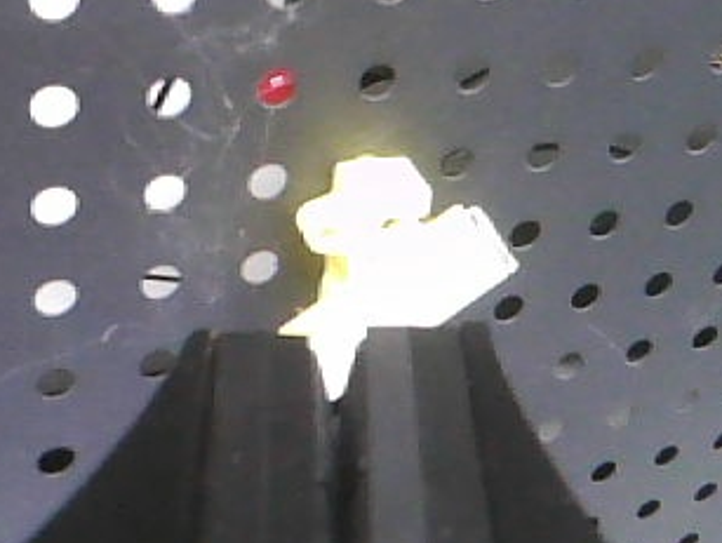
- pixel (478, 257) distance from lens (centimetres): 18.6
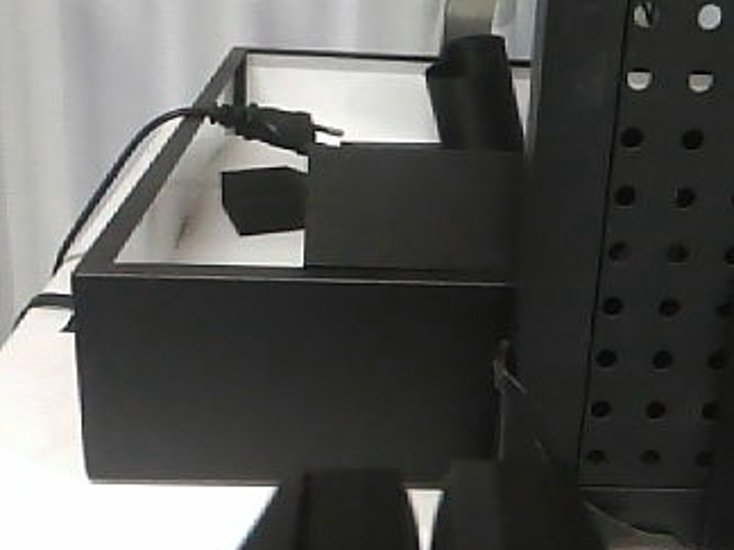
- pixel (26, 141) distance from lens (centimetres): 105.9
